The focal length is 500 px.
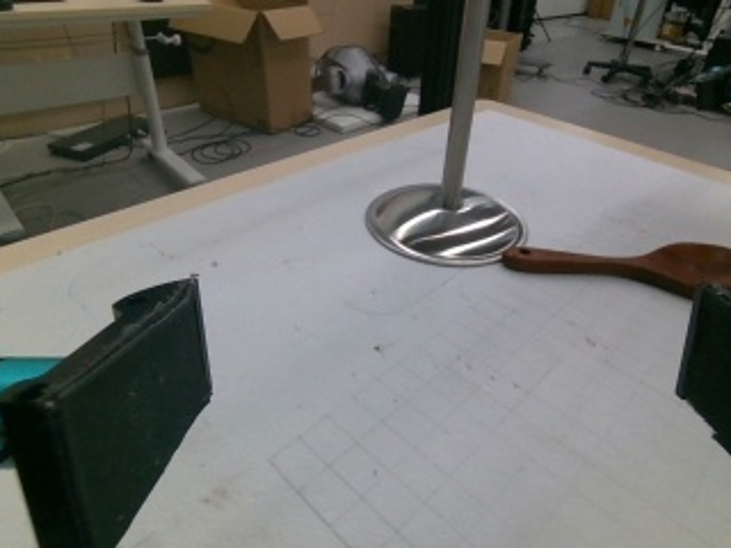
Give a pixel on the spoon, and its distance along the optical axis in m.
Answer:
(649, 268), 0.388 m

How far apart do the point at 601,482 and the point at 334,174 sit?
0.40 metres

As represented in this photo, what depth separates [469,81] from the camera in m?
0.38

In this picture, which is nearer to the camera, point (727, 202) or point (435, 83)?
point (727, 202)

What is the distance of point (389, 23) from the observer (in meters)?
3.24

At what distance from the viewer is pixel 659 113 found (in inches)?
112.08

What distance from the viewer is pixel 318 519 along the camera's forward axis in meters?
0.23

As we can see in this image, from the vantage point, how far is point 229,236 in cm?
43.2

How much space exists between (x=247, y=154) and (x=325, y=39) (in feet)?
4.04

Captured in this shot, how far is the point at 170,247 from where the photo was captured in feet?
1.37

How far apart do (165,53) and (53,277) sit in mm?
2419

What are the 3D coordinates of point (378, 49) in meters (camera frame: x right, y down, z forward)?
(0.087, -1.489, 3.275)

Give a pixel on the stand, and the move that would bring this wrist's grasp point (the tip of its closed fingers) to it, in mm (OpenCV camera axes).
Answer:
(446,224), offset (58, -52, 335)

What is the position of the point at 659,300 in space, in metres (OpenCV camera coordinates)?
(0.230, 0.021, 0.374)

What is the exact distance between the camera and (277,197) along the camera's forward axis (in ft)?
1.62

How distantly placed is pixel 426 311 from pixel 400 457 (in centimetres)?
12.2

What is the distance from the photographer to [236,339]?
1.083 ft

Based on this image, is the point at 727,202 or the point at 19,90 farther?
the point at 19,90
